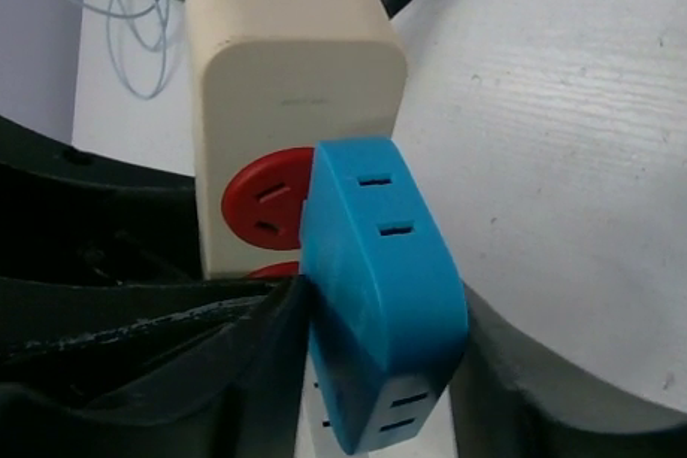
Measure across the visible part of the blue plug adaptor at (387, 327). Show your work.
True size ≈ 6.6 cm
Edge pixels: (367, 139), (400, 440)
Size in pixels = √((400 − 367)² + (440 − 139)²) = 303 px
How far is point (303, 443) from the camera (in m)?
0.17
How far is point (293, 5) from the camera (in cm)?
12.2
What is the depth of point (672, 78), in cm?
22.7
